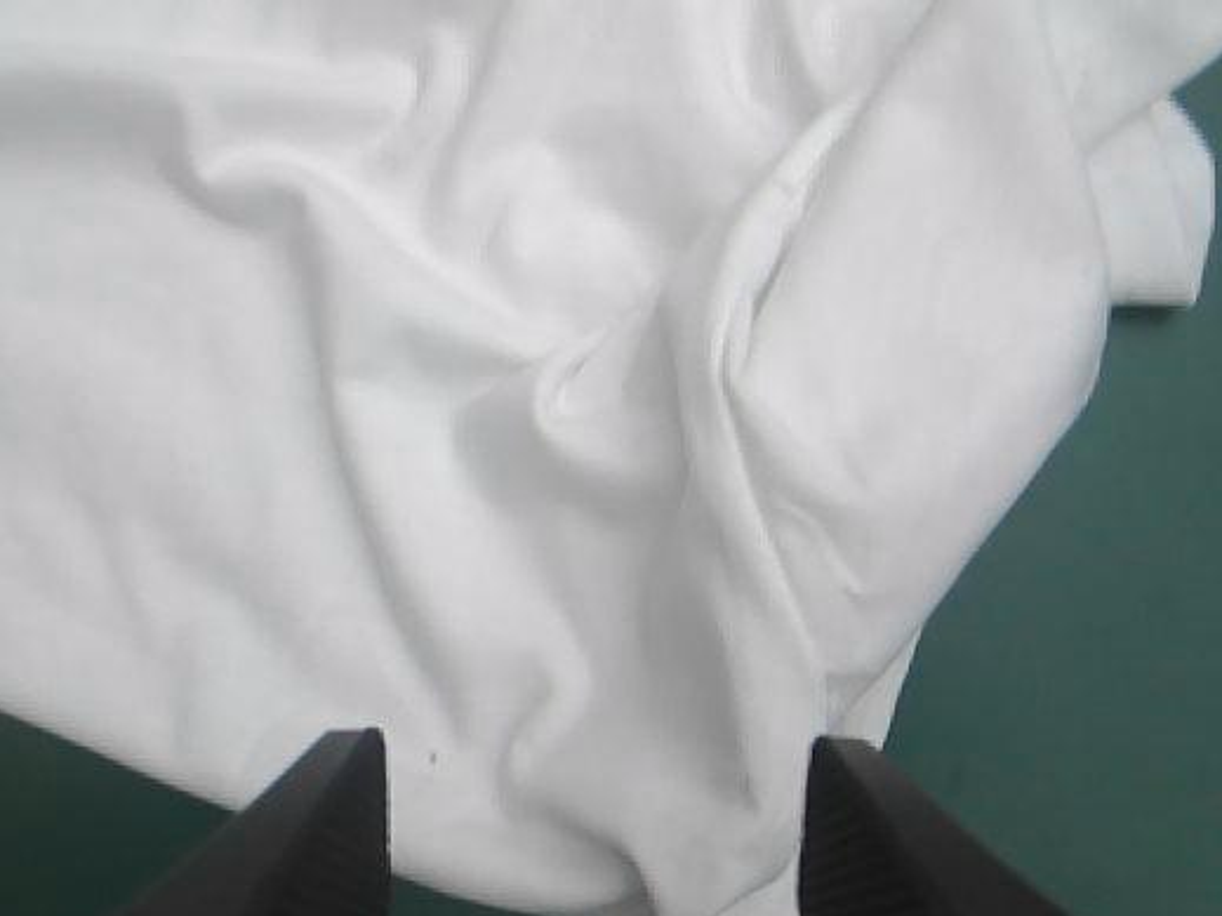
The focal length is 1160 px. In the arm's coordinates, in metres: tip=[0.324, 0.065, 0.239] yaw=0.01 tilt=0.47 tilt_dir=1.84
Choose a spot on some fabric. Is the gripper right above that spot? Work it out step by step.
Fabric: pixel (540, 389)
Going straight down, the gripper lands at: (661, 713)
Offset right in the picture ≈ -0.030 m
Offset up in the picture ≈ 0.073 m
Picture right, in the arm's axes = (cos(yaw), sin(yaw)) = (cos(0.01), sin(0.01)) = (1.000, 0.010)
Picture up, in the arm's axes = (-sin(yaw), cos(yaw)) = (-0.010, 1.000)
Move = offset right × picture right + offset up × picture up = -0.030 × (1.000, 0.010) + 0.073 × (-0.010, 1.000) = (-0.031, 0.073) m
Goal = tip + move = (0.324, 0.065) + (-0.031, 0.073) = (0.293, 0.138) m
Length of the move = √((-0.031)² + 0.073²) = 0.079 m
Lined up (within 0.02 m)? 0.079 ≥ 0.02, so no
